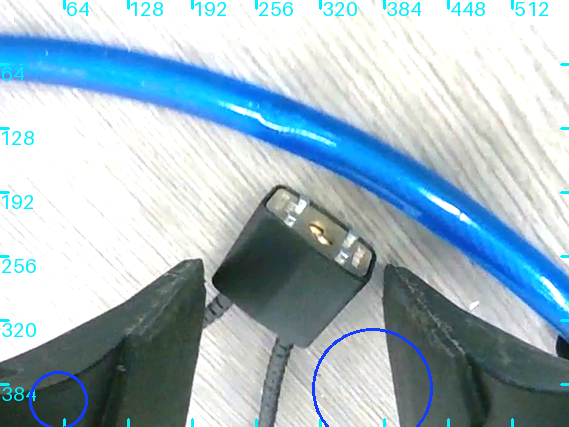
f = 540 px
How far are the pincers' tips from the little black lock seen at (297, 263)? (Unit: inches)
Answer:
0.4 inches
